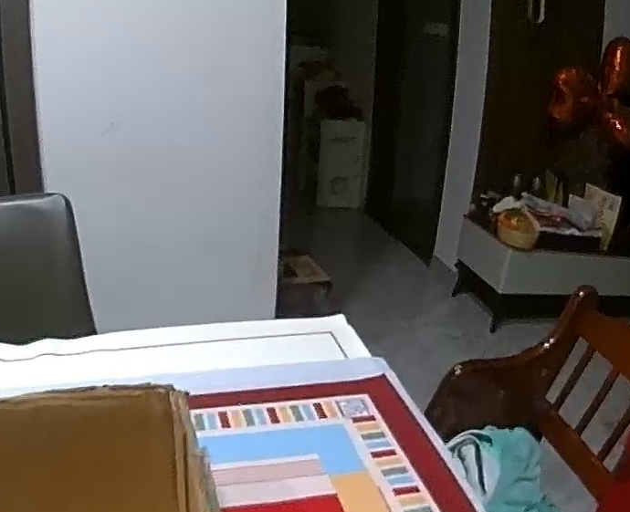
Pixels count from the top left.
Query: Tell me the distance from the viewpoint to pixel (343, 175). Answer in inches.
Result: Depth: 144.2 in.
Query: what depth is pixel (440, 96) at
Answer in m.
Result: 2.805 m.
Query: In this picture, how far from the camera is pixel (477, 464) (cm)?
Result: Around 71.6 cm.
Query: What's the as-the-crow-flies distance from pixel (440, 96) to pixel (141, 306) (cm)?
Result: It comes to 201.0 cm.
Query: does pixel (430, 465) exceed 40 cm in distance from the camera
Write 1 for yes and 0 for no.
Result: 1
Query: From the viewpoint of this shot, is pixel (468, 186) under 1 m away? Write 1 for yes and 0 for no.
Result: 0
